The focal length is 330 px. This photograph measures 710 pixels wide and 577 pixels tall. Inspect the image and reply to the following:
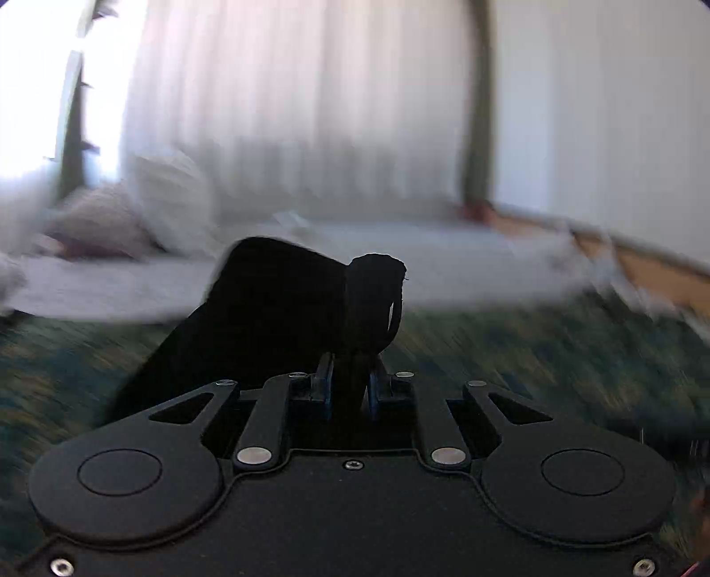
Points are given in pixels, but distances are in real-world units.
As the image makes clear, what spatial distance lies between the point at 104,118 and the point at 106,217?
35.64 inches

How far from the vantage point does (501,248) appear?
1.109 metres

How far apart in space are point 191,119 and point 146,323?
1.353 metres

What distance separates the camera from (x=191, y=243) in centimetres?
90.5

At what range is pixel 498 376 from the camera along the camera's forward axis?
37.8 cm

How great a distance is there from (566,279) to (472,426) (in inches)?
34.24

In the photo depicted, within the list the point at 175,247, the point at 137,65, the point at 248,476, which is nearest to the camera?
the point at 248,476

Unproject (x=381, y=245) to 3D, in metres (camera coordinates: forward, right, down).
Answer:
(1.083, 0.091, -0.111)

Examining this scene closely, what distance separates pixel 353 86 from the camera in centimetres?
151.4

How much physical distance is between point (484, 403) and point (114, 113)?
1.903 meters

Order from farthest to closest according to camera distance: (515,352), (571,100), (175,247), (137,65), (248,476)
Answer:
(137,65)
(571,100)
(175,247)
(515,352)
(248,476)

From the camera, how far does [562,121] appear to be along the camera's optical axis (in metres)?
1.127

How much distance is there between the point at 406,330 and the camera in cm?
49.8

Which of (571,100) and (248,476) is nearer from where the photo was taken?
(248,476)

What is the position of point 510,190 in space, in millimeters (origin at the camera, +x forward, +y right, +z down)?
(1548, 812, -462)

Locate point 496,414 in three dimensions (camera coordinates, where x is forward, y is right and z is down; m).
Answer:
(0.073, 0.036, 0.034)

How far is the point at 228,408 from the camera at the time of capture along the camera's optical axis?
3.18 inches

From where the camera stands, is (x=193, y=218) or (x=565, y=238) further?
(x=565, y=238)

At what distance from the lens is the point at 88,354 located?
1.121 ft

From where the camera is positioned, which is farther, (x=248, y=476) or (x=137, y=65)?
(x=137, y=65)

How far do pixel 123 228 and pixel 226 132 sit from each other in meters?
0.835

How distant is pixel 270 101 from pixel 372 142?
0.573m

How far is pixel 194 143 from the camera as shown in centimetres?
140.6
